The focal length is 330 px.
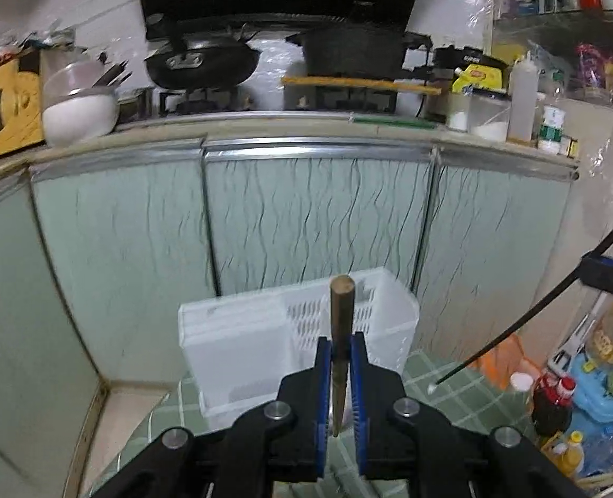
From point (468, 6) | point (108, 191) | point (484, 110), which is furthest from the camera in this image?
point (468, 6)

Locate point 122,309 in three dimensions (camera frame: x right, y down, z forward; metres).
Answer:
(-0.461, 0.141, 0.709)

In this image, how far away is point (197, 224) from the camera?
0.63 metres

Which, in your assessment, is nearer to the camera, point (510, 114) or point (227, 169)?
point (227, 169)

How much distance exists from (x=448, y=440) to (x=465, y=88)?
954mm

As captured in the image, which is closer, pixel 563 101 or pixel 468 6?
pixel 563 101

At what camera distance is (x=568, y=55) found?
23.50 inches

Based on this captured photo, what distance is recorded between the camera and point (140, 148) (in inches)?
21.59

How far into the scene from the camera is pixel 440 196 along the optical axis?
24.52 inches

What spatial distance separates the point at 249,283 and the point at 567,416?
0.83 m

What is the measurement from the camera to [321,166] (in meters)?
0.60

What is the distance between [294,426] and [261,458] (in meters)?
0.02

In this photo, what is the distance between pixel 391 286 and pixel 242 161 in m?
0.37

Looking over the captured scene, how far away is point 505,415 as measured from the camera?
1.191 ft

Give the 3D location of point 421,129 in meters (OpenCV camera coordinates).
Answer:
(0.226, -0.243, 0.596)

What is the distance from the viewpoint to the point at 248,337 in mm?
287

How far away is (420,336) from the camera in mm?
800

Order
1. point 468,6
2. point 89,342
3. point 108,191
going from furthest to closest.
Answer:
point 468,6 > point 89,342 > point 108,191

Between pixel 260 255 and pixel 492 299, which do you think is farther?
pixel 492 299

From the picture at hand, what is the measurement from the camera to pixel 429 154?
23.46 inches

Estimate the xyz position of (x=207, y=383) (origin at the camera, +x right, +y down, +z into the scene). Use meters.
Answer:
(-0.101, 0.132, 0.295)

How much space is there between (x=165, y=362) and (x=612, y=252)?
1.21 m

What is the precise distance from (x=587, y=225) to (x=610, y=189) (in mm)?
130
